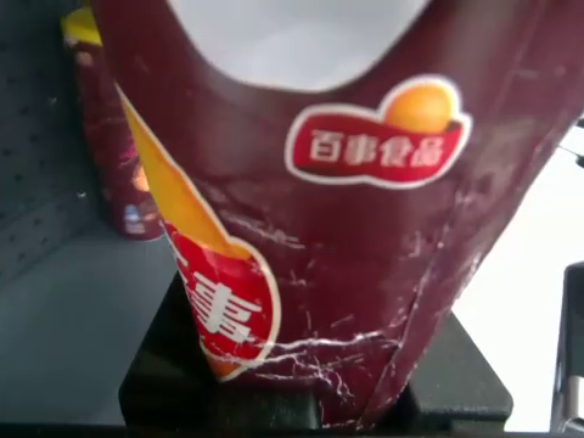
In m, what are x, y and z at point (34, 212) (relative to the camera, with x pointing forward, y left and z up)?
(0.336, 0.228, 0.006)

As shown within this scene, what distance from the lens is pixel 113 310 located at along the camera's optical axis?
0.335 m

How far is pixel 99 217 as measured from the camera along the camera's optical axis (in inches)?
15.99

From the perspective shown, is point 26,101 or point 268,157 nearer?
point 268,157

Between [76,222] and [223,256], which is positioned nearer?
[223,256]

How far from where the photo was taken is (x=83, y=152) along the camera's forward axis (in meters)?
0.359

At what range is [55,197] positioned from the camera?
350mm

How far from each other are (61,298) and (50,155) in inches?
4.95

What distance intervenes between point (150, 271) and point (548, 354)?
16.32 inches

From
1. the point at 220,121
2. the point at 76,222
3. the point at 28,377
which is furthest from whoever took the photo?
the point at 76,222

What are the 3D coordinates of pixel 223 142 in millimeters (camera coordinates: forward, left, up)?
(41, 7, 8)

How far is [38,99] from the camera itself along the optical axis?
0.984 feet

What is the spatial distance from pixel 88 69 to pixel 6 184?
0.392 feet

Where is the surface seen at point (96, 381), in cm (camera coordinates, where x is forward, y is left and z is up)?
(28.9, 14.8, -12.4)

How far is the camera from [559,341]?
44.5 cm

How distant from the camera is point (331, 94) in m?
0.037

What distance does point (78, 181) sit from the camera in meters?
0.365

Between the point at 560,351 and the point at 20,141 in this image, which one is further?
the point at 560,351

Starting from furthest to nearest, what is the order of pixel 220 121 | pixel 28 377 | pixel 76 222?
pixel 76 222 → pixel 28 377 → pixel 220 121

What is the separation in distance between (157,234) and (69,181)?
95 mm

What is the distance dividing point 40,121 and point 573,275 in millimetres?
590

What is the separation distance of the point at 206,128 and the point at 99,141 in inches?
12.26

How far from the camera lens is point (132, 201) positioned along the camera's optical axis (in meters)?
0.352
